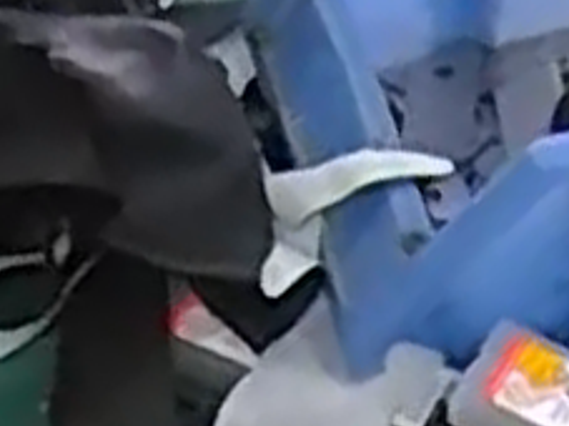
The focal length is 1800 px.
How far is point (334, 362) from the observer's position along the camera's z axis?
15.59 inches

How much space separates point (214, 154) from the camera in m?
0.411

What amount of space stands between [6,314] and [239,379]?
0.209ft

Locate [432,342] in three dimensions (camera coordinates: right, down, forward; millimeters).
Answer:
(32, 28, 395)

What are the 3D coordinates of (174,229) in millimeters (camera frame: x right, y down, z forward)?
(-24, 4, 395)

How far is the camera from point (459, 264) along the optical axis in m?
0.372

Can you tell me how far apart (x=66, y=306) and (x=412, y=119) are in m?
0.103

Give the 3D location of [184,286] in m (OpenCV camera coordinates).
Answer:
(-0.023, 0.017, 0.412)

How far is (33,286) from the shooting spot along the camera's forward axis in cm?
43.4

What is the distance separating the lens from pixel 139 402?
409mm

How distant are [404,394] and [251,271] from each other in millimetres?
43

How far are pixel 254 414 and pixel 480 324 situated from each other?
5.3cm

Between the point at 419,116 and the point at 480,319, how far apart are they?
0.094 meters

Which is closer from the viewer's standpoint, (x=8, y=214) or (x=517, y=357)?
(x=517, y=357)

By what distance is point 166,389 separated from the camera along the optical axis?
1.346 feet

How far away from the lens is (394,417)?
0.393 m

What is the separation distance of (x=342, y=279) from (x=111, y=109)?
64mm

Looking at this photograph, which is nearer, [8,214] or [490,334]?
[490,334]

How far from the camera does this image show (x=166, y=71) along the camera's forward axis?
41.6 cm

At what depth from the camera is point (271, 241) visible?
15.75 inches
